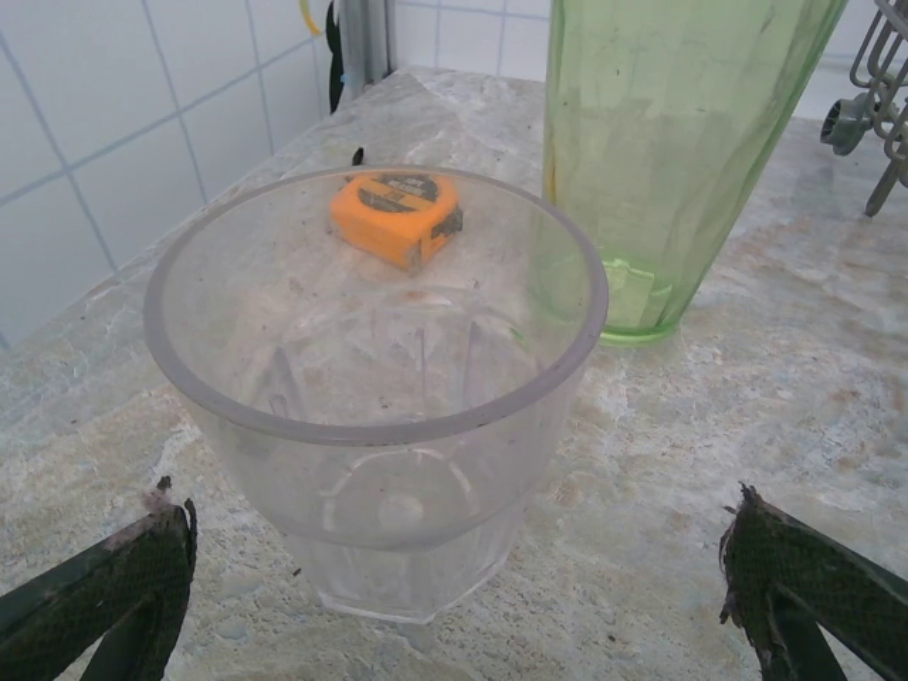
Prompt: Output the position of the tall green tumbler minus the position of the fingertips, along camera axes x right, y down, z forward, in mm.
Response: (65, -87, 64)

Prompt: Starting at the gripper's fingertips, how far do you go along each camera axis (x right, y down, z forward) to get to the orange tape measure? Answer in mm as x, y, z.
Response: (-15, -65, 44)

